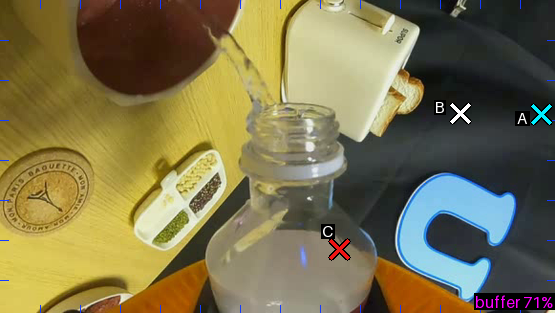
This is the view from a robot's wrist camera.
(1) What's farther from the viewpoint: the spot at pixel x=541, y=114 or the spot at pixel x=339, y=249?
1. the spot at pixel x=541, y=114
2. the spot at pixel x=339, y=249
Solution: 1. the spot at pixel x=541, y=114
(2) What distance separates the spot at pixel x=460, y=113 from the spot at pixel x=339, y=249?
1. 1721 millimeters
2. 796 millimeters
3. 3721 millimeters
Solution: 2. 796 millimeters
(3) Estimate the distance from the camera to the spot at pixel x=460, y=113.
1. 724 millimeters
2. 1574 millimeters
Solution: 1. 724 millimeters
